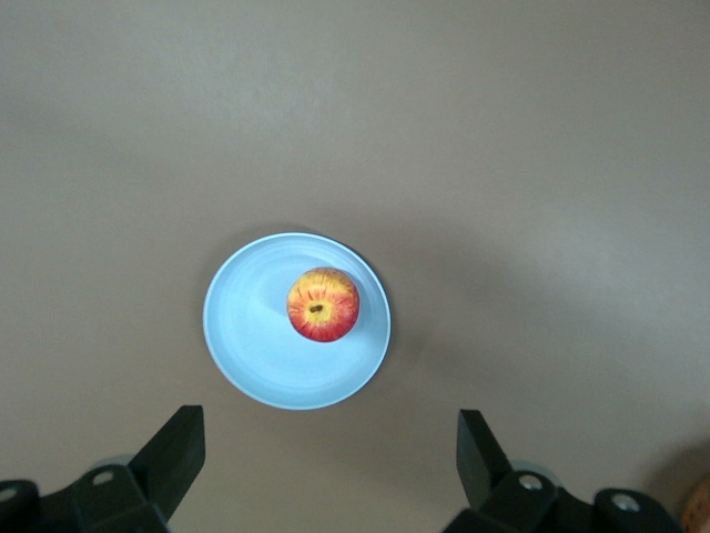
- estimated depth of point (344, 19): 414 millimetres
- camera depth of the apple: 414 millimetres
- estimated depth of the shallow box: Can't see any shallow box
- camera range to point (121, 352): 491 millimetres
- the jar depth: Not in the image
